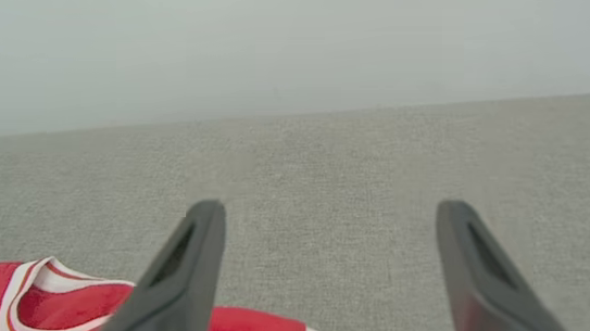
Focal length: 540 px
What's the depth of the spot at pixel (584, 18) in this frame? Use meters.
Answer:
0.598 m or so.
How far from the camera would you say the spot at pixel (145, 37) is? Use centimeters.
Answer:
Approximately 67.2 cm.
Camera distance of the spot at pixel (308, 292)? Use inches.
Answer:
Its depth is about 11.8 in.
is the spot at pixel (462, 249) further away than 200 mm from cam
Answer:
no
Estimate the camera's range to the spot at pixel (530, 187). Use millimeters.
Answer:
It's 354 mm away.
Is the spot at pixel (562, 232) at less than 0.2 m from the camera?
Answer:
no
